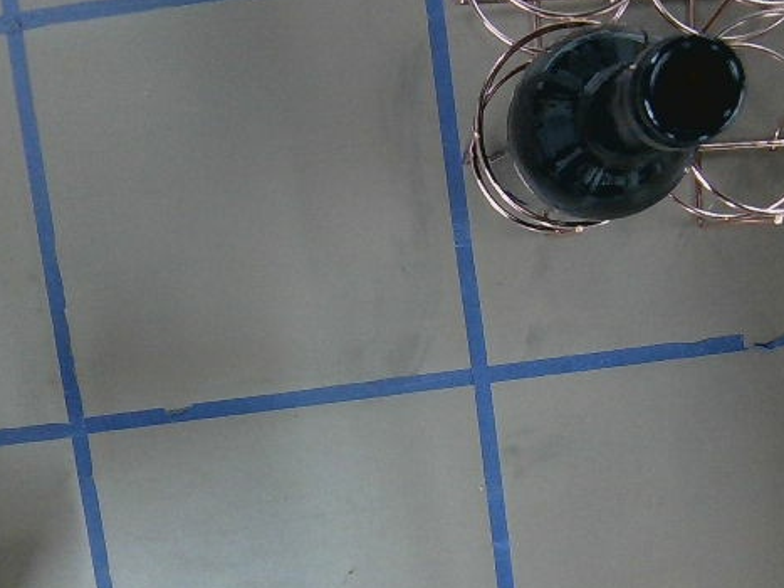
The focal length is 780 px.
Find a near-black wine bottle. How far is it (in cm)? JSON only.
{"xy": [616, 106], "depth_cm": 22.1}
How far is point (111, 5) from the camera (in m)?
0.44
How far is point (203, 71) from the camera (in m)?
0.45
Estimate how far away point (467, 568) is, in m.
0.47
